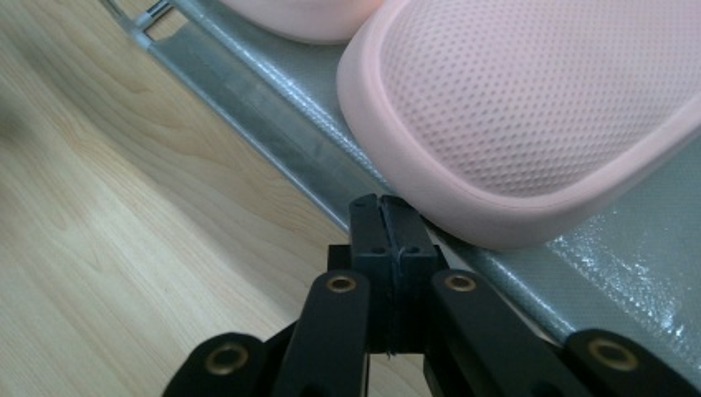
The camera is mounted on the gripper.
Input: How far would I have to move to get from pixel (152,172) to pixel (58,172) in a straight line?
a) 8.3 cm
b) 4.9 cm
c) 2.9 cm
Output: a
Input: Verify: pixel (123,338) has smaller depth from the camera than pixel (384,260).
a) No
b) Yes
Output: a
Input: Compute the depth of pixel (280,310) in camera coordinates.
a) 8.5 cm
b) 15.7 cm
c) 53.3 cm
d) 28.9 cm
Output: d
